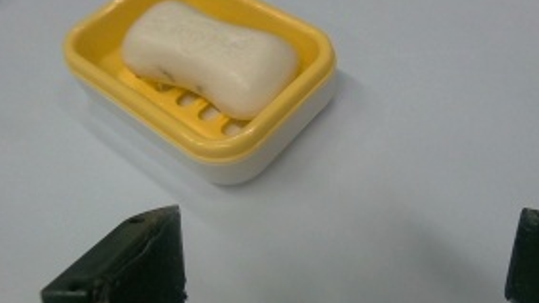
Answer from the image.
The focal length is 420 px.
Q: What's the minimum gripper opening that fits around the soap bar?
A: around 1.4 inches
